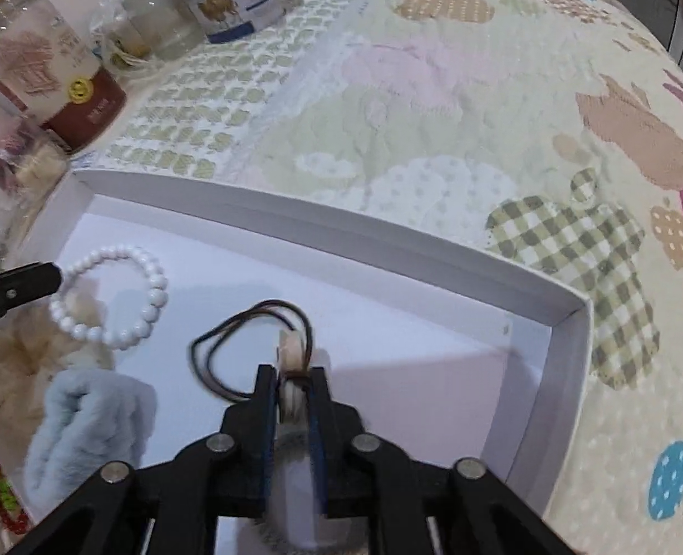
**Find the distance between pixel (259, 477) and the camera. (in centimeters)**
6

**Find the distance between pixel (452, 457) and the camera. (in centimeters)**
12

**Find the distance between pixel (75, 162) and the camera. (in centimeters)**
26

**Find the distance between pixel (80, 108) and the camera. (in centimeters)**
25

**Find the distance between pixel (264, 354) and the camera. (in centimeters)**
15

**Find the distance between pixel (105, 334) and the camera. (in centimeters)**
15

